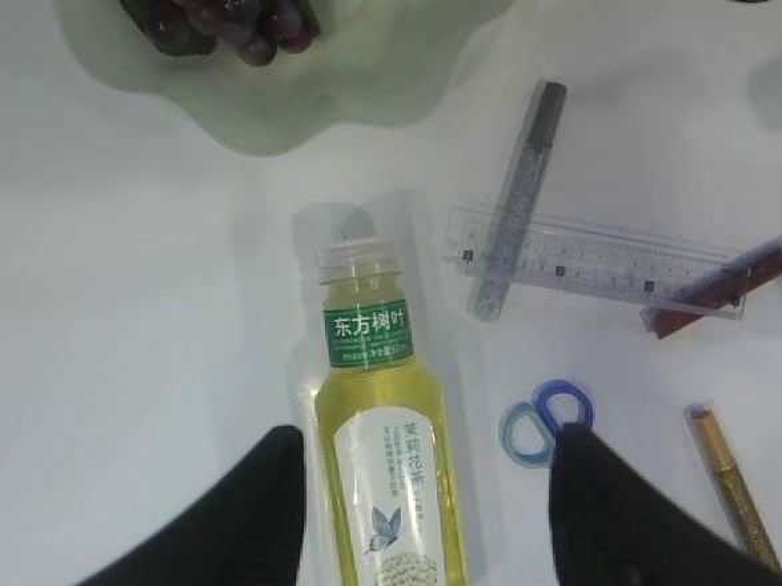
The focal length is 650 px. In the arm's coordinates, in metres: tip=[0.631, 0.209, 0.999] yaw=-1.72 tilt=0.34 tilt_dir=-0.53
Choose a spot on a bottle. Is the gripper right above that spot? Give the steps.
Bottle: at (379, 402)
Going straight down, the gripper lands at: (370, 348)
Offset right in the image ≈ 0.003 m
Offset up in the image ≈ -0.023 m
Image right, in the arm's axes = (cos(yaw), sin(yaw)) = (cos(-1.72), sin(-1.72)) = (-0.149, -0.989)
Image up, in the arm's axes = (-sin(yaw), cos(yaw)) = (0.989, -0.149)
Move = offset right · image right + offset up · image up = 0.003 · (-0.149, -0.989) + (-0.023) · (0.989, -0.149) = (-0.023, 0.000) m
Target = tip + move = (0.631, 0.209) + (-0.023, 0.000) = (0.608, 0.209) m
Length of the move = √((-0.023)² + 0.000²) = 0.023 m
Lined up (within 0.02 m)? 0.023 ≥ 0.02, so no
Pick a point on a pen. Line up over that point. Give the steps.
Pen: at (740, 505)
Going straight down, the gripper lands at: (370, 348)
Offset right in the image ≈ 0.208 m
Offset up in the image ≈ -0.094 m
Image right, in the arm's axes = (cos(yaw), sin(yaw)) = (cos(-1.72), sin(-1.72)) = (-0.149, -0.989)
Image up, in the arm's axes = (-sin(yaw), cos(yaw)) = (0.989, -0.149)
Move = offset right · image right + offset up · image up = 0.208 · (-0.149, -0.989) + (-0.094) · (0.989, -0.149) = (-0.124, -0.192) m
Target = tip + move = (0.631, 0.209) + (-0.124, -0.192) = (0.507, 0.017) m
Length of the move = √((-0.124)² + (-0.192)²) = 0.229 m
Lined up before the move (within 0.02 m)? 0.229 ≥ 0.02, so no
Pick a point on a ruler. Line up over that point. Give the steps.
Ruler: at (609, 263)
Going straight down, the gripper lands at: (370, 348)
Offset right in the image ≈ 0.133 m
Offset up in the image ≈ 0.040 m
Image right, in the arm's axes = (cos(yaw), sin(yaw)) = (cos(-1.72), sin(-1.72)) = (-0.149, -0.989)
Image up, in the arm's axes = (-sin(yaw), cos(yaw)) = (0.989, -0.149)
Move = offset right · image right + offset up · image up = 0.133 · (-0.149, -0.989) + 0.040 · (0.989, -0.149) = (0.020, -0.137) m
Target = tip + move = (0.631, 0.209) + (0.020, -0.137) = (0.651, 0.072) m
Length of the move = √(0.020² + (-0.137)²) = 0.138 m
Lined up before the move (within 0.02 m)? 0.138 ≥ 0.02, so no
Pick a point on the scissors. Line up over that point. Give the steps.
Scissors: at (538, 412)
Going straight down, the gripper lands at: (370, 348)
Offset right in the image ≈ 0.094 m
Offset up in the image ≈ -0.041 m
Image right, in the arm's axes = (cos(yaw), sin(yaw)) = (cos(-1.72), sin(-1.72)) = (-0.149, -0.989)
Image up, in the arm's axes = (-sin(yaw), cos(yaw)) = (0.989, -0.149)
Move = offset right · image right + offset up · image up = 0.094 · (-0.149, -0.989) + (-0.041) · (0.989, -0.149) = (-0.055, -0.087) m
Target = tip + move = (0.631, 0.209) + (-0.055, -0.087) = (0.576, 0.122) m
Length of the move = √((-0.055)² + (-0.087)²) = 0.103 m
Lined up before the move (within 0.02 m)? 0.103 ≥ 0.02, so no
